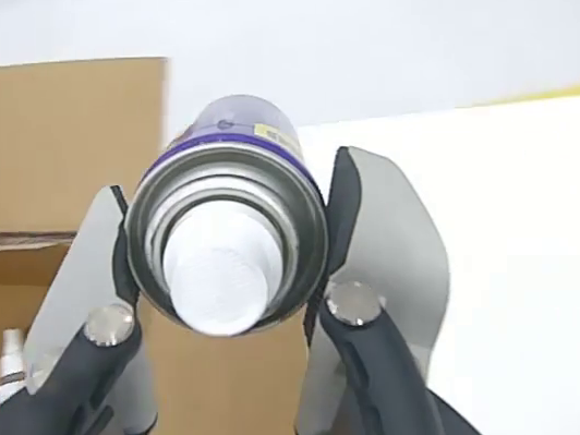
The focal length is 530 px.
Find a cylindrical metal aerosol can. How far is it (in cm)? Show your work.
Pixel: (226, 217)
Edge pixels: (128, 259), (315, 183)
Size in pixels = √((315 − 128)² + (259 − 183)²) = 202 px
True size ≈ 4.0 cm
Depth = focal length × true size ÷ size in pixels = 530 × 4.0 ÷ 202 = 10.5 cm
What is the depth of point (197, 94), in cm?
124.6
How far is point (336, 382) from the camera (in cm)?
8.8
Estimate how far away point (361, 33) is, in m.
1.213
